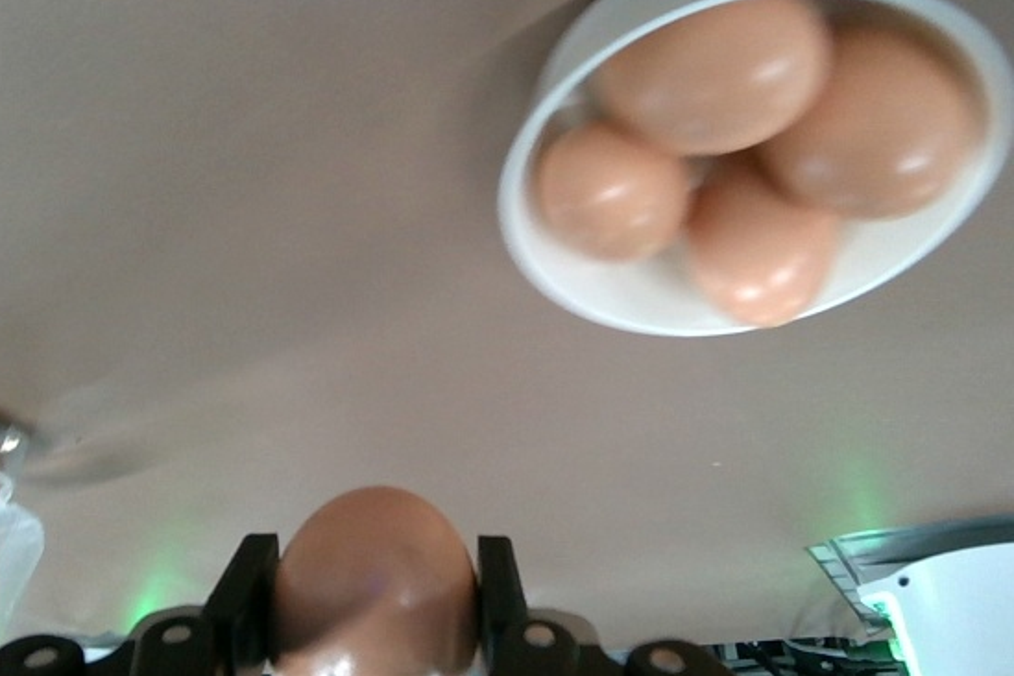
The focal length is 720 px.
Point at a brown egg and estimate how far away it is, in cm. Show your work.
Pixel: (885, 141)
Opposite edges: (820, 95), (949, 181)
Apparent size = sqrt((949 - 820)^2 + (181 - 95)^2) = 155 px
Actual size ≈ 3.6 cm
Depth = focal length * actual size / apparent size = 720 * 3.6 / 155 = 16.7 cm
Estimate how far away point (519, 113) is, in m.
0.225
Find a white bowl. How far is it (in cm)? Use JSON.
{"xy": [647, 294], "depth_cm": 23.0}
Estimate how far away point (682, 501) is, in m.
0.453
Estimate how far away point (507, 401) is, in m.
0.369
